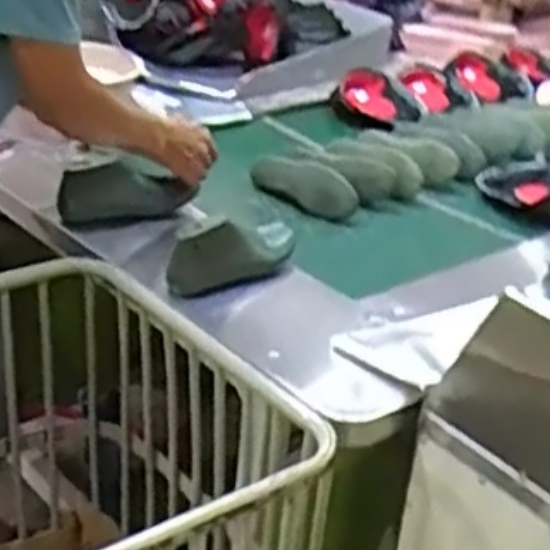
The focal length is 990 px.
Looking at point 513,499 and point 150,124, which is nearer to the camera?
point 513,499

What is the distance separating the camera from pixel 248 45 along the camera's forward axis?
2423mm

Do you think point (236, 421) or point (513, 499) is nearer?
point (513, 499)

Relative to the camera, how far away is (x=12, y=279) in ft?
4.725

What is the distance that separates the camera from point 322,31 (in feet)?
7.888

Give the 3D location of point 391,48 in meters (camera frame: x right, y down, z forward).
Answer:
(0.289, -0.559, 2.539)

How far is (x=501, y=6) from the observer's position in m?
2.832

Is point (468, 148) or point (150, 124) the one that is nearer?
point (150, 124)

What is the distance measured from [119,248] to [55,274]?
21.3 cm

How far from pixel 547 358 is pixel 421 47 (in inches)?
62.04

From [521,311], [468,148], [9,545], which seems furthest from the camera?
[468,148]

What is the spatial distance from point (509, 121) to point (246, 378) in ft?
4.039

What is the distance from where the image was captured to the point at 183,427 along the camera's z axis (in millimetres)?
1481

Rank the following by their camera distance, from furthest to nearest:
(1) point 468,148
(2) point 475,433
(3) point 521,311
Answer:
(1) point 468,148 → (2) point 475,433 → (3) point 521,311

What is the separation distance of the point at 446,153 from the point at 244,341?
734mm

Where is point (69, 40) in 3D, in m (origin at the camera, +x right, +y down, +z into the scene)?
(-0.269, -0.305, 1.330)

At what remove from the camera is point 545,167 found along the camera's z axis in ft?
6.491

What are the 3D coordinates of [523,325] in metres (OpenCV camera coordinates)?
(0.278, 0.057, 1.107)

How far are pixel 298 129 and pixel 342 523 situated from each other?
1.027 meters

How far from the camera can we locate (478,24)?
283.1cm

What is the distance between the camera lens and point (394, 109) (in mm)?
2306

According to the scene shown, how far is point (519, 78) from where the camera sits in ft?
8.072

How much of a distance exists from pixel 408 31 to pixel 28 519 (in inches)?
62.84
